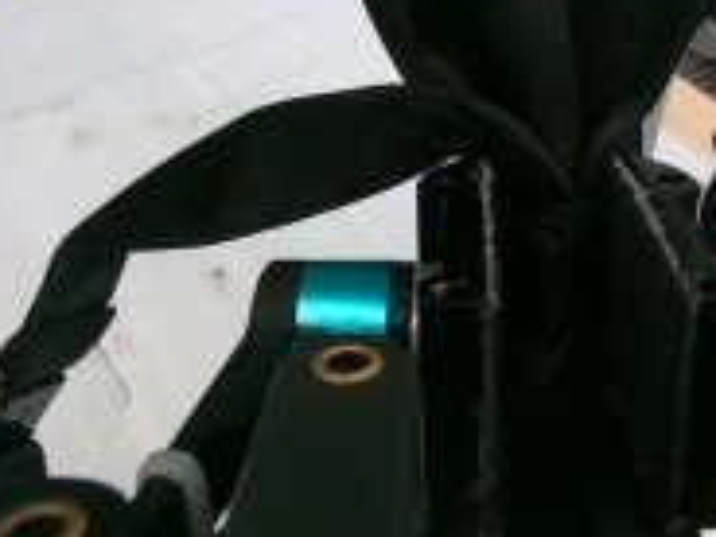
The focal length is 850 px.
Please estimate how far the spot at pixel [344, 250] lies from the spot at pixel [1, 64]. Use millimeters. 251 mm or so.
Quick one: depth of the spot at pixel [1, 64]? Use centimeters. Around 50.1 cm.
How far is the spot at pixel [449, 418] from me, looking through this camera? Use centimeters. Roughly 8.1 cm from the viewpoint.
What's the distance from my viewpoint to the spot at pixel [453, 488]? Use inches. Close to 3.3 in.
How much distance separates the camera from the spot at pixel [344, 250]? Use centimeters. It's about 38.9 cm away.
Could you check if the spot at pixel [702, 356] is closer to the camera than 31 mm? No.
